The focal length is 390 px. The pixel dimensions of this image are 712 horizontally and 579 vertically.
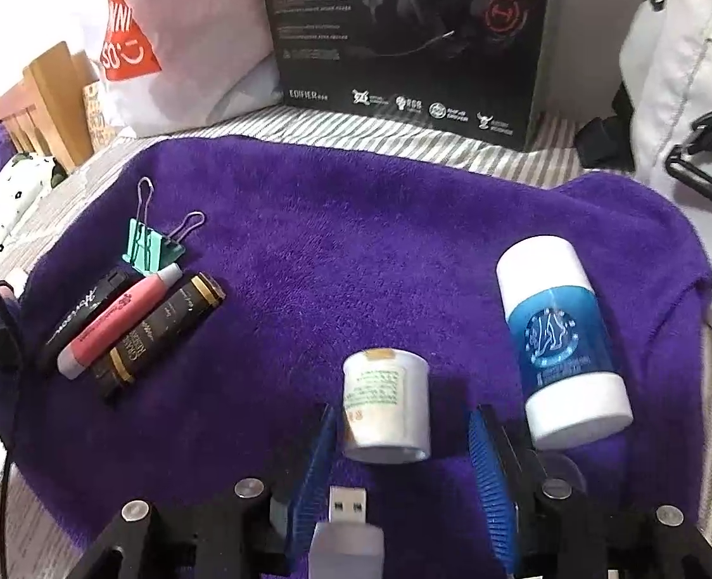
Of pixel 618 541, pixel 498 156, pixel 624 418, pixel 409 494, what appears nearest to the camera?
pixel 618 541

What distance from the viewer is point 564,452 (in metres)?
0.116

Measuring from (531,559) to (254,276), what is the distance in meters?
0.169

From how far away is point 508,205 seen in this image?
0.162 m

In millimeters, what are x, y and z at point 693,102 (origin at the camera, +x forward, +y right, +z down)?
(104, 138, -84)

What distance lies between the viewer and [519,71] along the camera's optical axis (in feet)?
0.655

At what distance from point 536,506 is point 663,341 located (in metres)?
0.101

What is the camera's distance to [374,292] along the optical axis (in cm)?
17.4

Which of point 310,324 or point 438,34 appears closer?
point 310,324

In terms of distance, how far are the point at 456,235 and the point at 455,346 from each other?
5.6 cm

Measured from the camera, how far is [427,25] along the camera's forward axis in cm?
20.7

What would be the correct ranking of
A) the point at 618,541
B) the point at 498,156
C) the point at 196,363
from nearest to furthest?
the point at 618,541 → the point at 196,363 → the point at 498,156

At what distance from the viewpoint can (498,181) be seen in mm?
165

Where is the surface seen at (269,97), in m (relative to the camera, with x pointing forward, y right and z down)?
(0.319, -0.082, -0.174)

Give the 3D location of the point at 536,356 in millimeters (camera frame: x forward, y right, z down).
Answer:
(115, 58, 21)

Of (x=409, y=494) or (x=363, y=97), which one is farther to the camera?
(x=363, y=97)

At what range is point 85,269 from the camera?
20.5 centimetres

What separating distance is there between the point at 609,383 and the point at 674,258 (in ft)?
0.239

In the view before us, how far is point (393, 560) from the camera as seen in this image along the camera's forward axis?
4.14 inches

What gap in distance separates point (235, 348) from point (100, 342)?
8.0 centimetres

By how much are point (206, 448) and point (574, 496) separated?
0.131m

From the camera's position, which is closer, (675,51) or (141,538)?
(141,538)

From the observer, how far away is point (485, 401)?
0.135m
